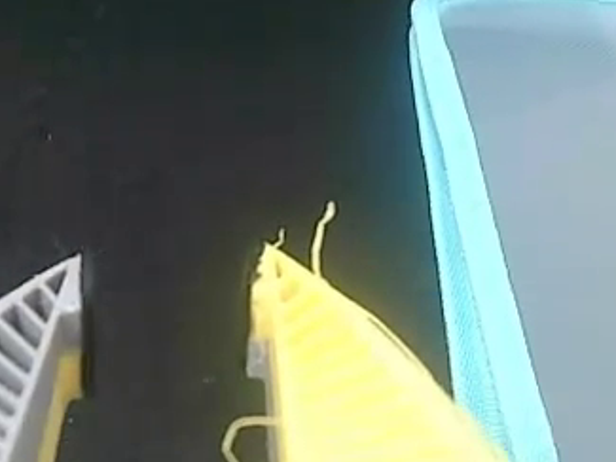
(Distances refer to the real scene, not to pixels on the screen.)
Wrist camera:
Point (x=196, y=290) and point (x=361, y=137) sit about 3.3 inches from each other.
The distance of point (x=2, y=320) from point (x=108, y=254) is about 5.5 inches.
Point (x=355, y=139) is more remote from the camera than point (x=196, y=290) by 1.9 inches.
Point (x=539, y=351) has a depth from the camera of 9.9 inches.
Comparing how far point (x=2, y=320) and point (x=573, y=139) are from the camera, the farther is point (x=573, y=139).
